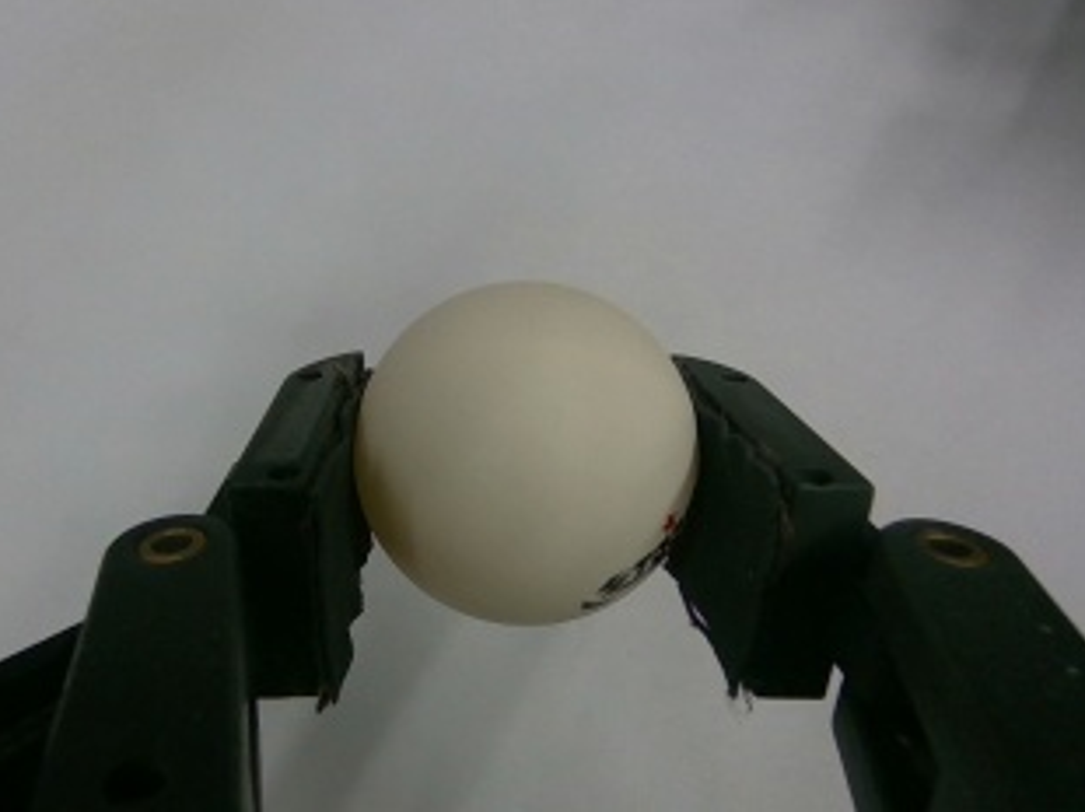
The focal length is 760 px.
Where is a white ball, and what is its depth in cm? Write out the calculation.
Location: (523, 460)
Edges: (355, 453), (694, 453)
Span in the image = 694 − 355 = 339 px
Physical span ≈ 3.4 cm
Distance from the camera = focal length × physical span ÷ span in the image = 760 × 3.4 ÷ 339 = 7.6 cm
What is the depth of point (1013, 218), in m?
0.220
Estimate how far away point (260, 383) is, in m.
0.197
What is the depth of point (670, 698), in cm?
16.8
